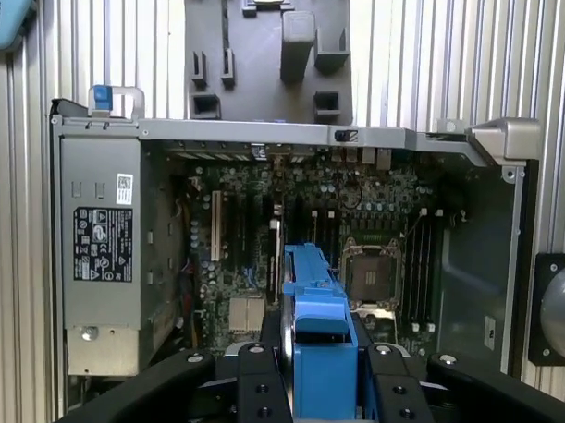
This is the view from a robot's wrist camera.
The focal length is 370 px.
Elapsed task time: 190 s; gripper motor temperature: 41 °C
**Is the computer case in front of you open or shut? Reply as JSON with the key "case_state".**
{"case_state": "open"}

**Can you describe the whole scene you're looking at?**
A desktop computer case lies on a ribbed, light-coloured metal surface with its insides exposed, showing a circuit board, slots and a processor socket. Black gripper fingers reach in from the bottom of the view, with a bright blue plastic part between them. A dark grey plastic fixture sits beyond the case, and a grey metal box with a black label is on its left side.

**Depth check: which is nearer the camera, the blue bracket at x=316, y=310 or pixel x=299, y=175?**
the blue bracket at x=316, y=310

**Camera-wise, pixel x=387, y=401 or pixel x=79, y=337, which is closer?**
pixel x=387, y=401

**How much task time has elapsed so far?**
190 s

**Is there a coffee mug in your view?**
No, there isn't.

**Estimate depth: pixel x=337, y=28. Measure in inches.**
18.1 inches

